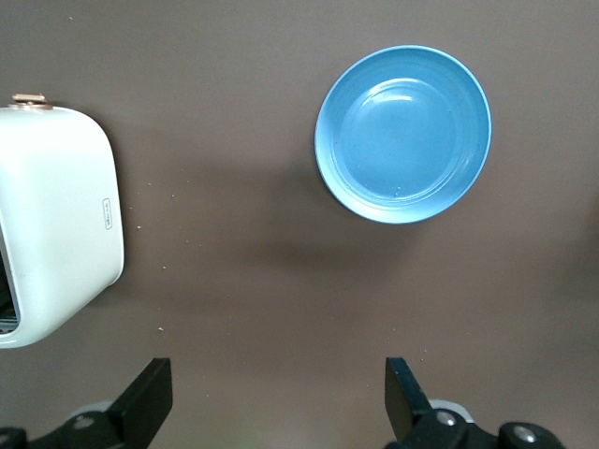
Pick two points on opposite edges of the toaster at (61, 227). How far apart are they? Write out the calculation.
Actual size: about 23.5 cm
Edge pixels: (61, 108), (61, 324)
Apparent size = 324 - 108 = 216 px
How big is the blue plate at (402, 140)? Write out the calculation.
Actual size: about 19.7 cm
Edge pixels: (403, 46), (403, 223)
Apparent size = 223 - 46 = 177 px
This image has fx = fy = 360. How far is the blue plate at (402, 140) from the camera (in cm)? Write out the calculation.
Distance = focal length * actual size / apparent size = 360 * 19.7 / 177 = 40.1 cm
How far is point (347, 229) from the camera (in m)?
0.475
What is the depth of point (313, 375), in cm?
55.3
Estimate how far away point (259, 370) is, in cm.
55.3
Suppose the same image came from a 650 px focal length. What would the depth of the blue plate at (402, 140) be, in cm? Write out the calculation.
Distance = focal length * actual size / apparent size = 650 * 19.7 / 177 = 72.3 cm
